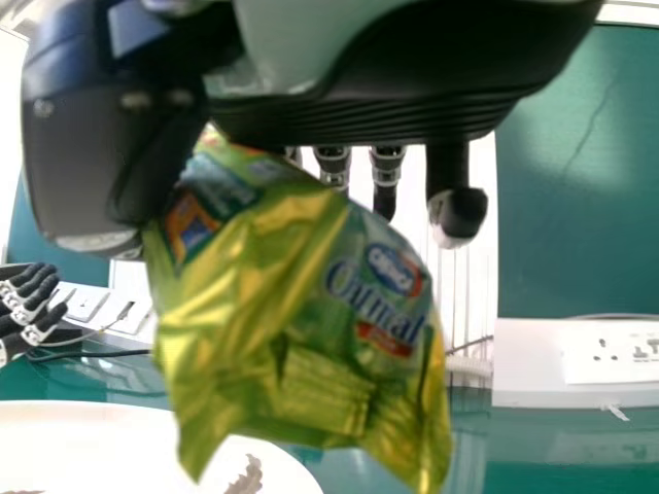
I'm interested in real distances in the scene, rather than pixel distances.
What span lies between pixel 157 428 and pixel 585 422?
0.405m

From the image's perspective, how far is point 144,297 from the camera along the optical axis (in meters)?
0.709

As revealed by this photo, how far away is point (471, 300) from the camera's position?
532 millimetres

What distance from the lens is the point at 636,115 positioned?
1.515 feet

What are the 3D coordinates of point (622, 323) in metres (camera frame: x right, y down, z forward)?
(0.342, 0.096, 0.416)

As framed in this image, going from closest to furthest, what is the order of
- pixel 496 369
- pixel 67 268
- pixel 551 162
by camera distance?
pixel 496 369 < pixel 551 162 < pixel 67 268

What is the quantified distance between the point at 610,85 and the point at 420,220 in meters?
0.364

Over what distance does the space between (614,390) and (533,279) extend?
18.9cm

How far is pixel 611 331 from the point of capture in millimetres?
412

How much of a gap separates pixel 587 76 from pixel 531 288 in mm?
336

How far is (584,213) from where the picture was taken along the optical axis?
1.586 ft

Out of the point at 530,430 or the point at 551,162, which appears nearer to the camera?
the point at 530,430

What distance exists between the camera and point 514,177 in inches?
20.79

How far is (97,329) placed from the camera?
26.10 inches

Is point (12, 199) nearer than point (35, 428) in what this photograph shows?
No

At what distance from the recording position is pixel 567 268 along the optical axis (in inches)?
19.09

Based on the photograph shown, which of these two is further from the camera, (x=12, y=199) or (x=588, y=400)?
(x=12, y=199)

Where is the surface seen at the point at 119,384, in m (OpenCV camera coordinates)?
(-0.312, 0.185, 0.452)

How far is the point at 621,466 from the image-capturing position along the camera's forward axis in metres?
0.248

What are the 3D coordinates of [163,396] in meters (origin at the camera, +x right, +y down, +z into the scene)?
(-0.236, 0.188, 0.435)

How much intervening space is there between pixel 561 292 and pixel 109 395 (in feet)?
1.995

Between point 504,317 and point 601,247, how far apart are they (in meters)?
0.168

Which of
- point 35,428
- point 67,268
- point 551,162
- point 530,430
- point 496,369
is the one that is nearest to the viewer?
point 35,428
